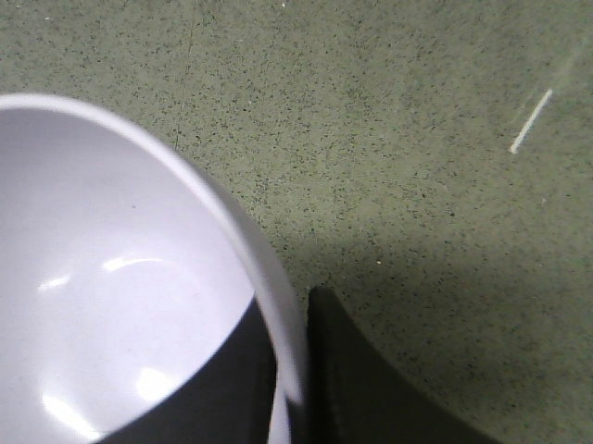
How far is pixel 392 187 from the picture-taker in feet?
1.270

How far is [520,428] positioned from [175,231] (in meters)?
0.289

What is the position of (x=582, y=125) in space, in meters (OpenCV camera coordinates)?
(0.246, -0.071, 0.397)

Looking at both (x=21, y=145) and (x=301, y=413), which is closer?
(x=301, y=413)

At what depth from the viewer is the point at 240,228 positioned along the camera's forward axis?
98mm

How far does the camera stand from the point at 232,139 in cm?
41.4

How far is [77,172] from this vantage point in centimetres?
14.2

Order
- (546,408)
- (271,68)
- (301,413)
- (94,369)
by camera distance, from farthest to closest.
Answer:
(271,68) > (546,408) > (94,369) > (301,413)

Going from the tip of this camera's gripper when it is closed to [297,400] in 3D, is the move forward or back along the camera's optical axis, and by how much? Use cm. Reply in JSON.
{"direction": "back", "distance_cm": 3.5}

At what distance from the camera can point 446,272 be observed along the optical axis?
1.170 feet

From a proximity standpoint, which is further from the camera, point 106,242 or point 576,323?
point 576,323

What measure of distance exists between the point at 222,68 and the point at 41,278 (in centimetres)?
33.0

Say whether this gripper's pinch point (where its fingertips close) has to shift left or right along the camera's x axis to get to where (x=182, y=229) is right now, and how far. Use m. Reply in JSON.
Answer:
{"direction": "left", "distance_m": 0.036}

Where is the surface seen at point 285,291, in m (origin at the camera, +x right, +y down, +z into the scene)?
(-0.002, 0.018, 0.101)

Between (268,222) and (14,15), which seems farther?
(14,15)

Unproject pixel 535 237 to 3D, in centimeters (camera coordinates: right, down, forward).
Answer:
(18.7, 2.3, 36.2)

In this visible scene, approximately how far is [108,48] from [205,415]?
18.85 inches

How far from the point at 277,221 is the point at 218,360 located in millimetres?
299

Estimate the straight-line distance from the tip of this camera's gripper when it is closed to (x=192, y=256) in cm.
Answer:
4.6

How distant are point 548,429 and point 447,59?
1.036 ft

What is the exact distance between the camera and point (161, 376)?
15.2cm

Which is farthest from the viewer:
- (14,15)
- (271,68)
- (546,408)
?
(14,15)

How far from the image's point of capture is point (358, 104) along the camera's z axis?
0.421 m

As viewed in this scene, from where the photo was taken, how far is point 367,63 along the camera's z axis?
0.438 m

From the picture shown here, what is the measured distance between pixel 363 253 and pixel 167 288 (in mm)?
233

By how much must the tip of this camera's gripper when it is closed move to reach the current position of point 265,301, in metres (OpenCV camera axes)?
(-0.006, -0.011, -0.025)

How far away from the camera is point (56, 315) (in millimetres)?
159
